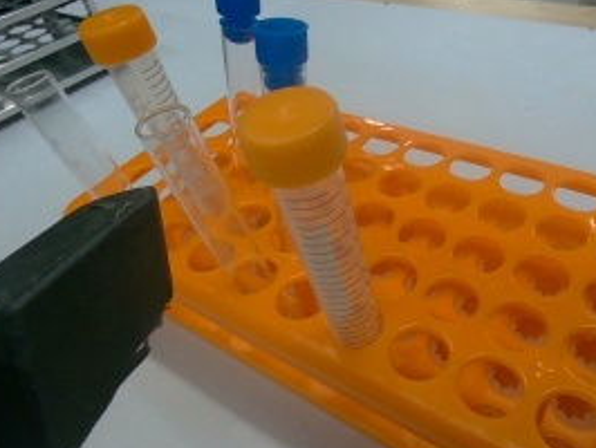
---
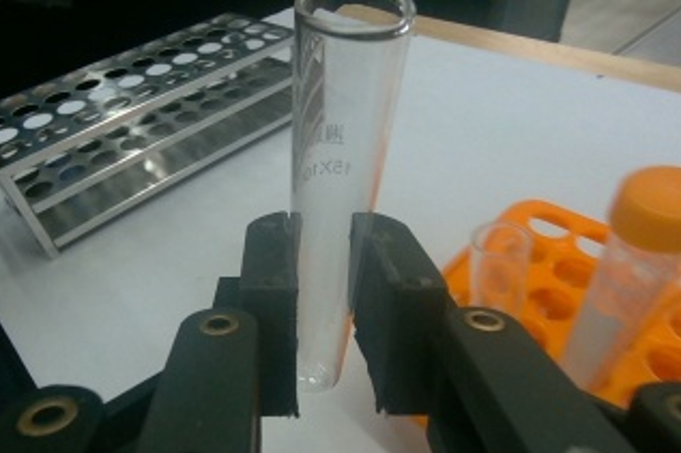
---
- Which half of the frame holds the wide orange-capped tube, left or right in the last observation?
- Right
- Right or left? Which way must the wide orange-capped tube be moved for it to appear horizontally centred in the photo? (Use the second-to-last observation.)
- Right
